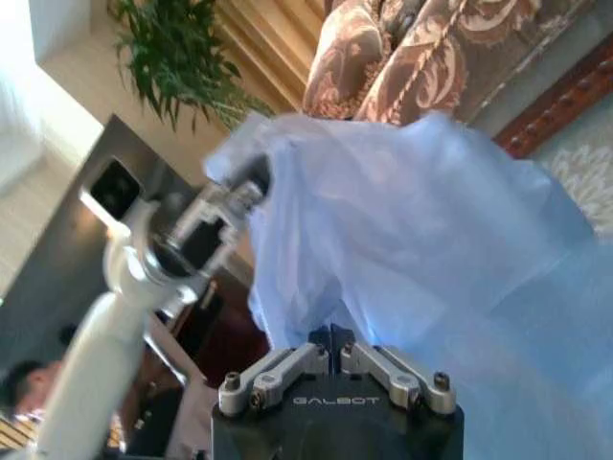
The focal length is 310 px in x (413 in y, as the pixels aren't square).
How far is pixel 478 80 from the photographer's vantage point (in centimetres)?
71.2

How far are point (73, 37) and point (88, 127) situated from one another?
54.8cm

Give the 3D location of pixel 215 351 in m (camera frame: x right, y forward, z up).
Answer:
(-0.679, 2.246, -0.630)

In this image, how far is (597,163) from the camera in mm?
734

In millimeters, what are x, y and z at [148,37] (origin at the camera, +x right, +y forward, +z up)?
(-973, 1867, 895)

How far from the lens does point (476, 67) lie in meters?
0.702

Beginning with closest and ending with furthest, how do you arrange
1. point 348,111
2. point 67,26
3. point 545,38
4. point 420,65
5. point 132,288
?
point 132,288, point 545,38, point 420,65, point 348,111, point 67,26

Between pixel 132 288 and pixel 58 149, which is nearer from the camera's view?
pixel 132 288

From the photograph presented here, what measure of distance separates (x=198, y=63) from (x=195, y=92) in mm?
138

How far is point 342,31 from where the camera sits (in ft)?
3.655

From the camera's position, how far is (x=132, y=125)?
2430 millimetres

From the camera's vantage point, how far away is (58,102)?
2.308 meters

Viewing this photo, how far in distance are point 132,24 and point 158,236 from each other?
2.021 meters

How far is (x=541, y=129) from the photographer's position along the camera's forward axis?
78.0 cm

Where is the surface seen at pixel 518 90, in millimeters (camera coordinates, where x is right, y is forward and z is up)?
(517, 763, 268)

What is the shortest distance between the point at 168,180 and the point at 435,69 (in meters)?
2.126

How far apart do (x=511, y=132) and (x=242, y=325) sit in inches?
78.16

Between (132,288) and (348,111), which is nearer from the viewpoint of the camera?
(132,288)

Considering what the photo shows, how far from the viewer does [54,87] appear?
2245mm

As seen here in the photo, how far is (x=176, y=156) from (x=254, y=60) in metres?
0.914

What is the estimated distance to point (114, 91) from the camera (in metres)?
2.440

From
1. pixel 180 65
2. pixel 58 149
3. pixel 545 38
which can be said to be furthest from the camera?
pixel 58 149

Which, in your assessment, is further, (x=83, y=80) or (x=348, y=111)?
(x=83, y=80)
